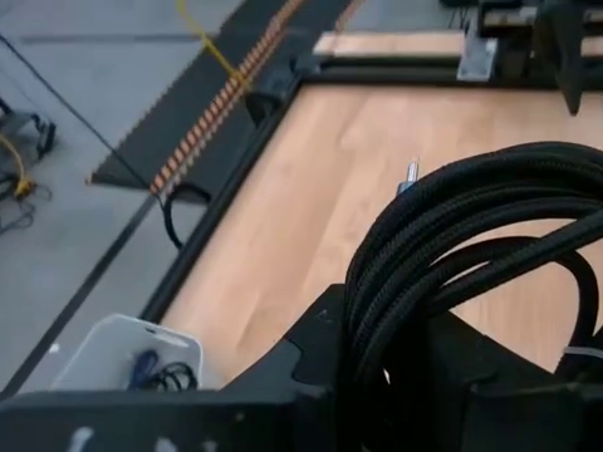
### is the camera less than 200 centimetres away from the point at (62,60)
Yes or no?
No

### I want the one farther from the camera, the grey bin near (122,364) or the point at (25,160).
The point at (25,160)

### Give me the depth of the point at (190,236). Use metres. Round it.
0.58 metres

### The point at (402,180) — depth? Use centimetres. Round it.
56 centimetres

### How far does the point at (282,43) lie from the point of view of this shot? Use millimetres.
2566 millimetres

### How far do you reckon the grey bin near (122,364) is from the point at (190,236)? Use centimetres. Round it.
19 centimetres

